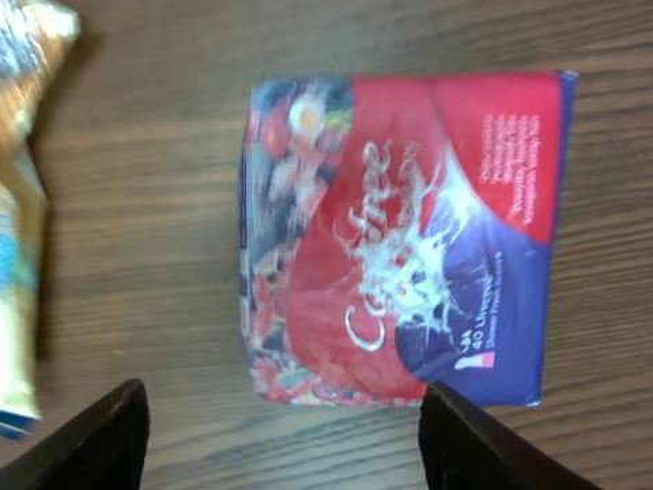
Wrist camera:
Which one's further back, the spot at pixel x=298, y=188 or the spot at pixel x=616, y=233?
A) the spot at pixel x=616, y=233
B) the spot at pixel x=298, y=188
A
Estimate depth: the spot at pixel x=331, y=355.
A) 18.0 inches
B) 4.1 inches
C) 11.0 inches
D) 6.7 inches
D
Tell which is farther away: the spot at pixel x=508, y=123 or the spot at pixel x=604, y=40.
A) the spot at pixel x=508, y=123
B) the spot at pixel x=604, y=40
B
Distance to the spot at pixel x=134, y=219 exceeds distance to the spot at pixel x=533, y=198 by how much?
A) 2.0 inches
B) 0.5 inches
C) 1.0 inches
A
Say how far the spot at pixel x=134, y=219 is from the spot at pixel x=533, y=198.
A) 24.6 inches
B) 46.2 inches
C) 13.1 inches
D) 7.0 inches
D
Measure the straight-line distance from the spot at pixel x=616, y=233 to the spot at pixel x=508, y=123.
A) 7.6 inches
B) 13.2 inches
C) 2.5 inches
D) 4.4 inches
D
